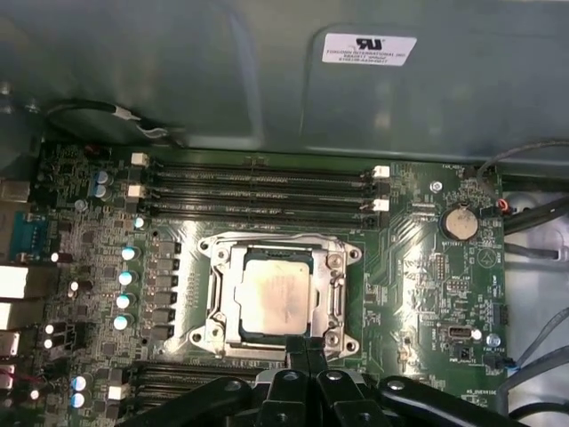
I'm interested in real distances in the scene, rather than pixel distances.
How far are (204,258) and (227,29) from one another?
140 mm

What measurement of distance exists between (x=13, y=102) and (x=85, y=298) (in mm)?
116

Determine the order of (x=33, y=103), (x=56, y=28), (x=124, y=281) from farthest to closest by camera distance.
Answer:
1. (x=124, y=281)
2. (x=33, y=103)
3. (x=56, y=28)

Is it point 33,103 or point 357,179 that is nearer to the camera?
point 33,103

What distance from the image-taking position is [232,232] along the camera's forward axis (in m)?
0.222

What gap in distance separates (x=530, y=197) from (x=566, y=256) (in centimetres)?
4.5

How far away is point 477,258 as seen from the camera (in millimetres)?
222

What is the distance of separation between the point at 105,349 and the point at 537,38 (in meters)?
0.253

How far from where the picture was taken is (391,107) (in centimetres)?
16.4

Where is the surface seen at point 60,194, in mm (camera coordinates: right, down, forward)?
(-144, -15, 226)

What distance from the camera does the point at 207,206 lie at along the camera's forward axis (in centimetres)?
22.5

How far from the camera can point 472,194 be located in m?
0.227

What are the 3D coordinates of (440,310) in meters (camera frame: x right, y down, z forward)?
(0.098, 0.057, 0.217)

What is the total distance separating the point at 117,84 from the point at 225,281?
0.395ft

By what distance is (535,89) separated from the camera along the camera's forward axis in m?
0.138

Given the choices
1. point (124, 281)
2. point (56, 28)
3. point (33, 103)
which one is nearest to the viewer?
point (56, 28)

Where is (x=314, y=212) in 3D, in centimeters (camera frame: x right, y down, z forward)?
(2.0, -0.3, 22.5)

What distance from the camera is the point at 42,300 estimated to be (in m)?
0.213

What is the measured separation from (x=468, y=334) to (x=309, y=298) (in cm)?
9.5

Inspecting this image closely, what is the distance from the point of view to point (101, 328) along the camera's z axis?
0.215 meters

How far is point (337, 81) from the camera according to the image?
144 millimetres
